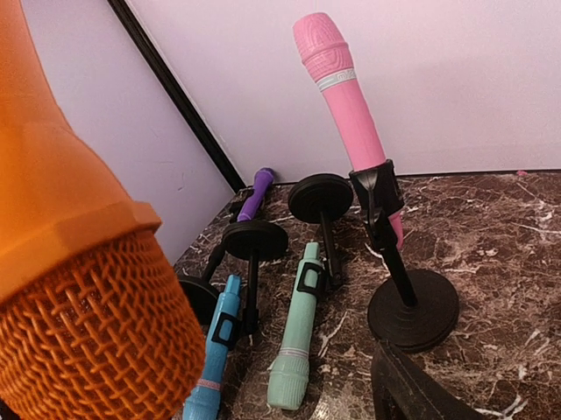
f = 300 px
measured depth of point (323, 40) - 224 millimeters
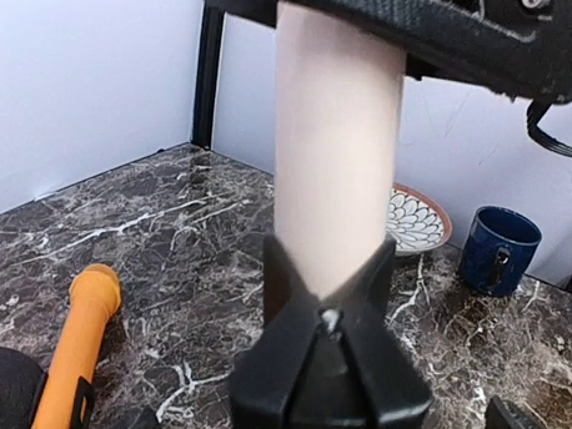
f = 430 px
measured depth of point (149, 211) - 558 millimeters
